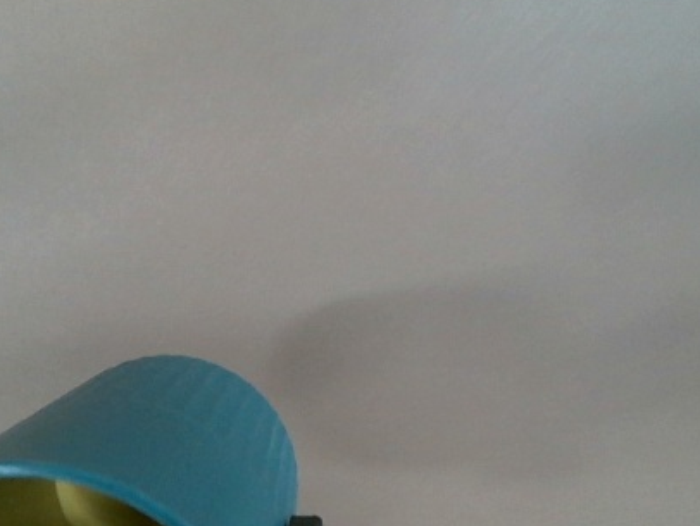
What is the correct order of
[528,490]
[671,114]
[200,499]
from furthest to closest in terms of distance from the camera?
[528,490] > [671,114] > [200,499]

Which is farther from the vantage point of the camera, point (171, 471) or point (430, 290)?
point (430, 290)

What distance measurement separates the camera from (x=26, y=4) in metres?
0.274

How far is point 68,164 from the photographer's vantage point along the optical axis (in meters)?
0.281

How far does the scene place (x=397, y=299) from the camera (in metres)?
0.284

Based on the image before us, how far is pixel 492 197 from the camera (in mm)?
277

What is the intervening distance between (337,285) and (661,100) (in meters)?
0.148

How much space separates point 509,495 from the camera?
0.294 metres

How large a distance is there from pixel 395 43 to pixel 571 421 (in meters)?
0.175

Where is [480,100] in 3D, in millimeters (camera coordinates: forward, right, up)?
(272, 51, 64)

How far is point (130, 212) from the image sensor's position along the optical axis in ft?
0.929

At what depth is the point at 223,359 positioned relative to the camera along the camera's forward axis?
11.41 inches

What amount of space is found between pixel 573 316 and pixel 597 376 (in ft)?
0.095

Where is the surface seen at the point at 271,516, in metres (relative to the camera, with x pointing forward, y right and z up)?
(0.137, -0.017, -0.053)

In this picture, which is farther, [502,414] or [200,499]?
[502,414]

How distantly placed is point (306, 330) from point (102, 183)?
0.107 meters

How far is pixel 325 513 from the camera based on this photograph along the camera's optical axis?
0.972 feet

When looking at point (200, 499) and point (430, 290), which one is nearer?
point (200, 499)

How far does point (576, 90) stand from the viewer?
0.270m

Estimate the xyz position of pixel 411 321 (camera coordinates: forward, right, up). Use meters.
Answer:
(0.285, 0.026, -0.025)

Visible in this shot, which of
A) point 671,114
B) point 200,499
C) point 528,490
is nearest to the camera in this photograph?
point 200,499

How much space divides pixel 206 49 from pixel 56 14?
0.064 m

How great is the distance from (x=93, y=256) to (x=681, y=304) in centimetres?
24.9
